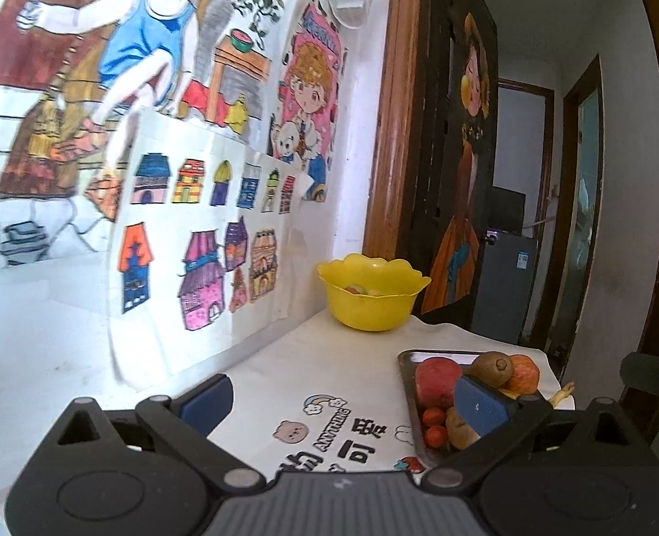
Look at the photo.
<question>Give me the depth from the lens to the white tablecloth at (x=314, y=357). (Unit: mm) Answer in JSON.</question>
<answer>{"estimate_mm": 524}</answer>
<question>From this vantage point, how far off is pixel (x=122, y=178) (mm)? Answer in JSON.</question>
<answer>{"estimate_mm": 254}</answer>
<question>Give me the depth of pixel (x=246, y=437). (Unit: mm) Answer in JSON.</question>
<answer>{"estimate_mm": 313}</answer>
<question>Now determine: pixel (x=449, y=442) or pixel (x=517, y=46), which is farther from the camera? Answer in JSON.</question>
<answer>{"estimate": "pixel (x=517, y=46)"}</answer>
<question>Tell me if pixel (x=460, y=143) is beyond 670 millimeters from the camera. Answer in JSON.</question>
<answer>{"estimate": true}</answer>
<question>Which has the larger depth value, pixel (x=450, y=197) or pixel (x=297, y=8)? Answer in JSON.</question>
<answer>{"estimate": "pixel (x=450, y=197)"}</answer>
